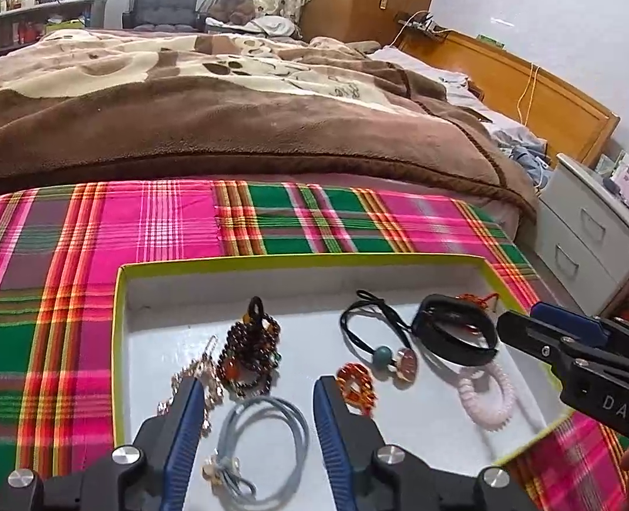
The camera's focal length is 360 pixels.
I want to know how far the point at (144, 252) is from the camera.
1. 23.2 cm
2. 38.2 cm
1.
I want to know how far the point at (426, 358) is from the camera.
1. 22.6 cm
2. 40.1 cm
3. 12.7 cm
1.
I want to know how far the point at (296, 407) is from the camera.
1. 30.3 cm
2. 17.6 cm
2.
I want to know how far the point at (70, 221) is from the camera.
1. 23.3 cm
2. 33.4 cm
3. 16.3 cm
1.
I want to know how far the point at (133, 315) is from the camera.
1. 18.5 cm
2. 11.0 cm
1.
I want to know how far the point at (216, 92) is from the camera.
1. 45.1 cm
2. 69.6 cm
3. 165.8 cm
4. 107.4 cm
2.
